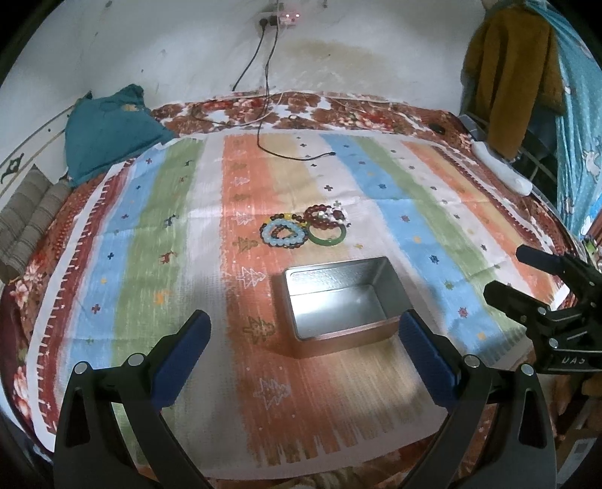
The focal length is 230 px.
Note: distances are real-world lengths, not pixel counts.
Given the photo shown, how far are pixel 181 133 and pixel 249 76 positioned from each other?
0.426 meters

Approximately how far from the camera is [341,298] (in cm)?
31.7

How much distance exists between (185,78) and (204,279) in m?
0.979

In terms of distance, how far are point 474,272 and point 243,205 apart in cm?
48.5

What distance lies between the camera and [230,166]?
0.528 meters

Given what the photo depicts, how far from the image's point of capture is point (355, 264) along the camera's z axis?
292 mm

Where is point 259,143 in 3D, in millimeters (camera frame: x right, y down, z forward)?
(-132, -306, 622)

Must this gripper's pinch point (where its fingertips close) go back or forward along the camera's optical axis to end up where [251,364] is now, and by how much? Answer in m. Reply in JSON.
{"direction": "forward", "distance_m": 0.109}

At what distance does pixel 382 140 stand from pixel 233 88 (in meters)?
0.690

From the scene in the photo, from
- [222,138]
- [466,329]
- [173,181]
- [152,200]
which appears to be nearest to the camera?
[466,329]

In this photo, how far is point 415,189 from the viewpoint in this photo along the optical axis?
55.2 cm

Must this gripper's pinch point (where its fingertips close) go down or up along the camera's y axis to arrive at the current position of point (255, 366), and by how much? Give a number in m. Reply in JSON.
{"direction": "down", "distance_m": 0.102}

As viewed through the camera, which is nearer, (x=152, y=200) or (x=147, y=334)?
(x=147, y=334)

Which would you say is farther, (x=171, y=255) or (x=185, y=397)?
(x=171, y=255)

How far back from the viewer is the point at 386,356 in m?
0.262

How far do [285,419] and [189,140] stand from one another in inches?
29.59

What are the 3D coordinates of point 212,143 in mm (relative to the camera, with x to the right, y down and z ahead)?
(-280, -318, 608)

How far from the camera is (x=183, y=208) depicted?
1.336 ft

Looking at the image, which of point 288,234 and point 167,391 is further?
point 288,234

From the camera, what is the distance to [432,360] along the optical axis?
0.238ft

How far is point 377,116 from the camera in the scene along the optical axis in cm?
88.8

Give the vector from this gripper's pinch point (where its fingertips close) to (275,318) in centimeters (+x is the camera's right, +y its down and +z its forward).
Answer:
(-3.8, 5.5, 15.8)

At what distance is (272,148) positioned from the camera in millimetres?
611

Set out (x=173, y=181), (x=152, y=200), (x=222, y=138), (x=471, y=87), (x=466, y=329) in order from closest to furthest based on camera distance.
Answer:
1. (x=466, y=329)
2. (x=152, y=200)
3. (x=173, y=181)
4. (x=222, y=138)
5. (x=471, y=87)

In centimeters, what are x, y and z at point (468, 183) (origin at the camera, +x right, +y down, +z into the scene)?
(59.2, -23.4, 66.1)

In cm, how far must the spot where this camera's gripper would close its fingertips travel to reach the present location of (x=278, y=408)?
16.2

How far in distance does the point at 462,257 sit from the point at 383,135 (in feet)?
2.054
